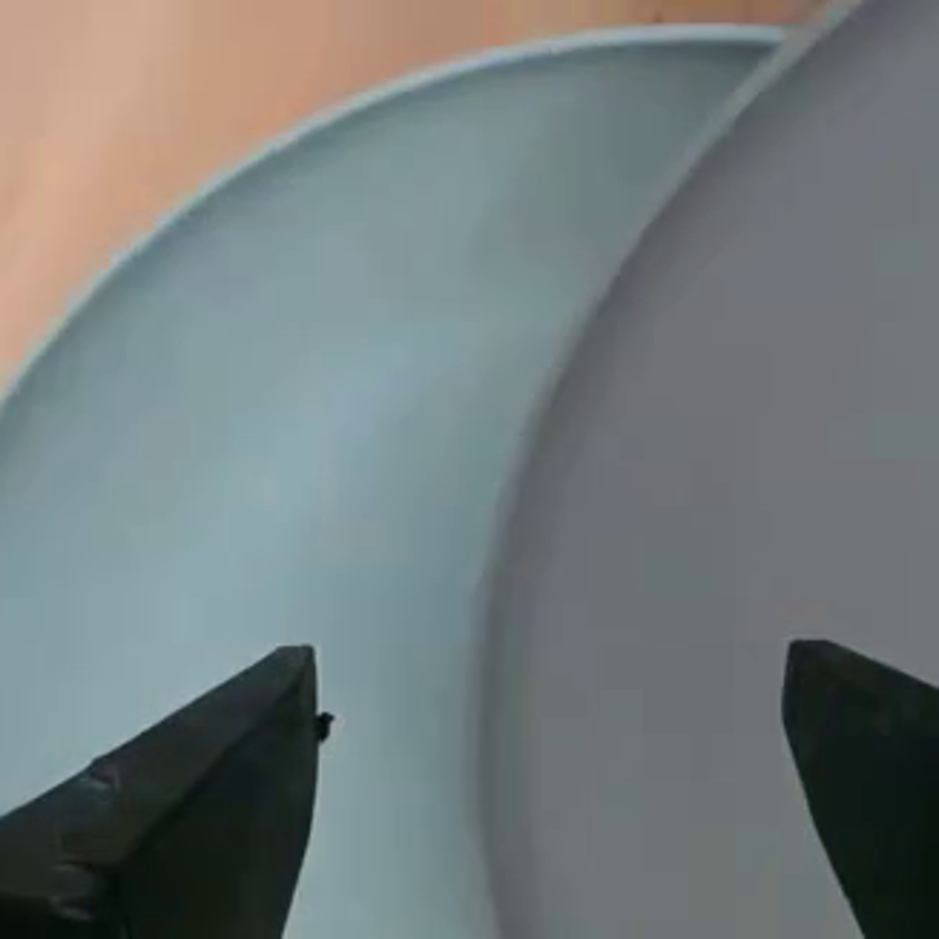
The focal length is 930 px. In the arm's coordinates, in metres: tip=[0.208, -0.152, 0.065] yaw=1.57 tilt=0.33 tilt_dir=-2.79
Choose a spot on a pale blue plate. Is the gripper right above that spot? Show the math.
Pale blue plate: at (202, 489)
Where the gripper would land: (563, 624)
Gap right in the image ~ -0.072 m
Gap up in the image ~ 0.024 m
Image right, in the arm's axes = (cos(yaw), sin(yaw)) = (cos(1.57), sin(1.57)) = (0.001, 1.000)
Image up, in the arm's axes = (-sin(yaw), cos(yaw)) = (-1.000, 0.001)
Move = gap right * image right + gap up * image up = -0.072 * (0.001, 1.000) + 0.024 * (-1.000, 0.001) = (-0.024, -0.072) m
Target = tip + move = (0.208, -0.152) + (-0.024, -0.072) = (0.184, -0.224) m
Distance to move = sqrt((-0.024)**2 + (-0.072)**2) = 0.076 m
Lined up (within 0.02 m)? 0.076 >= 0.02, so no
